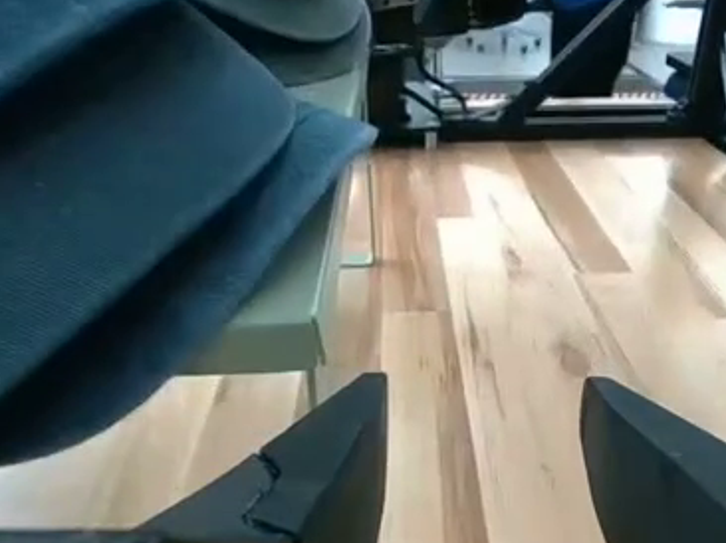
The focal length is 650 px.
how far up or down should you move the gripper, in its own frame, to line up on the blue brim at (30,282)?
up: 0.022 m
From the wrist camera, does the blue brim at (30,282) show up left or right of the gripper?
left
